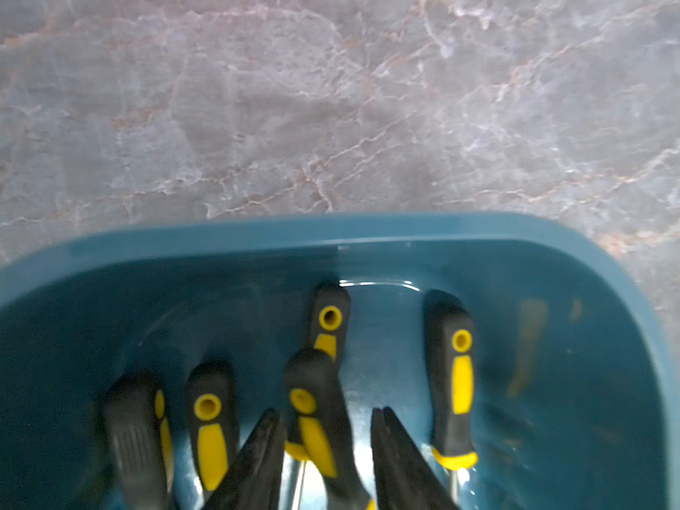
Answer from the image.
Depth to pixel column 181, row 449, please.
103 mm
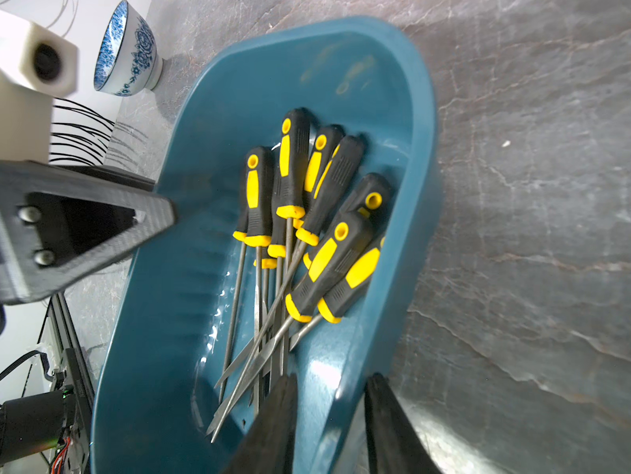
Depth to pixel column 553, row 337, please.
93 mm
